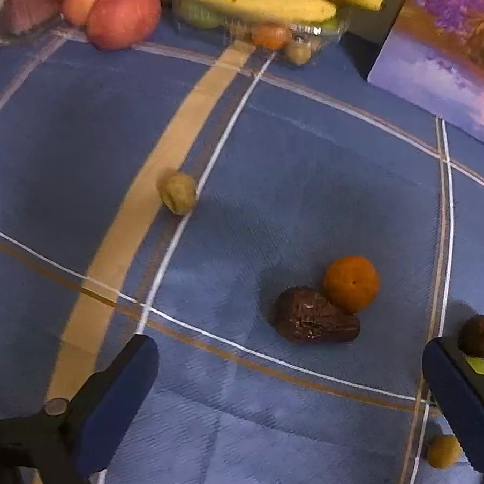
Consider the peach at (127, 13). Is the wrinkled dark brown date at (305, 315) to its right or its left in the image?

right

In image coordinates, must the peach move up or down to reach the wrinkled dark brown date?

down

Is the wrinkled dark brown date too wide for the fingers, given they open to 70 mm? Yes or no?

no

